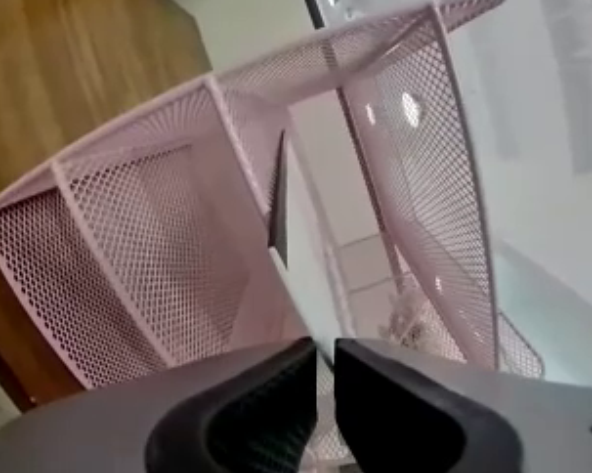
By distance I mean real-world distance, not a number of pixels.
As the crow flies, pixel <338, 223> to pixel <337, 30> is 64.5 centimeters.
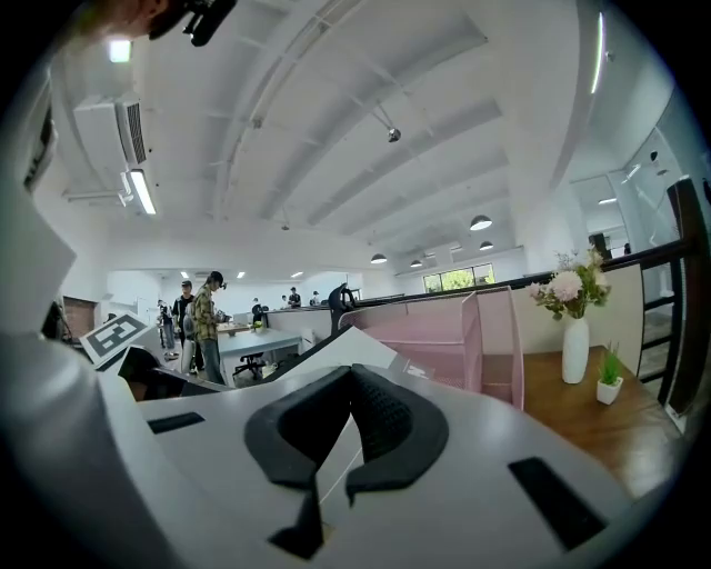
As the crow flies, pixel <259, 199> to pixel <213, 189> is 103.1 centimeters.
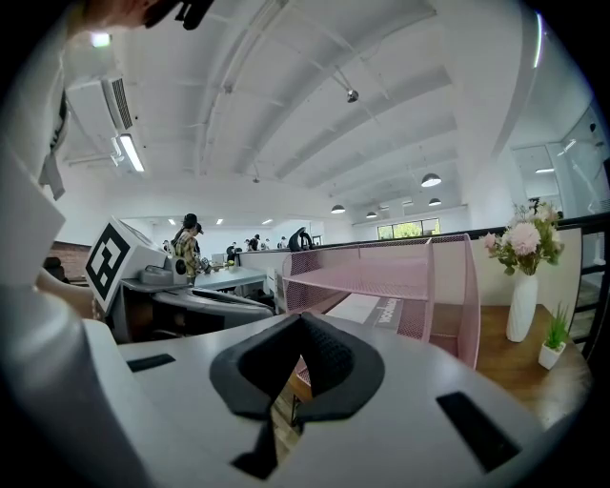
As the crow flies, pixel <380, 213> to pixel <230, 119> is 622.9 centimeters.
